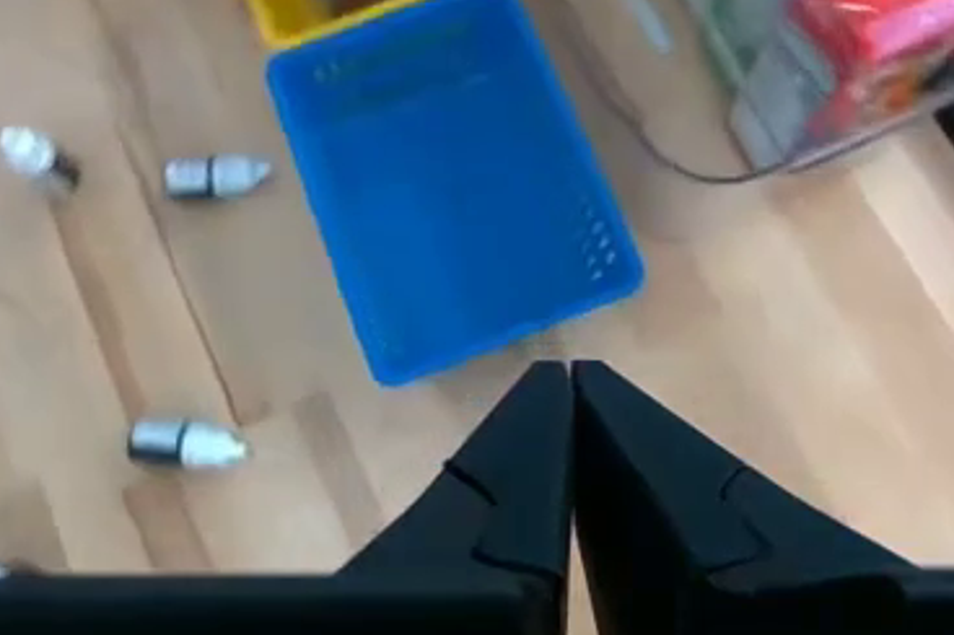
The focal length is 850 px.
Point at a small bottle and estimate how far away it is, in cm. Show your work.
Pixel: (182, 444)
Endpoints: (131, 437), (247, 449)
Apparent span = sqrt((247 - 131)**2 + (449 - 437)**2) = 117 px
Real span ~ 4.8 cm
Depth = focal length * real span / apparent span = 850 * 4.8 / 117 = 34.9 cm
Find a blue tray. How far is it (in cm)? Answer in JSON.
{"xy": [460, 193], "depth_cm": 40.0}
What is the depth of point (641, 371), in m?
0.378
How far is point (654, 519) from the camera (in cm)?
6.6
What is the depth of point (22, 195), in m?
0.405
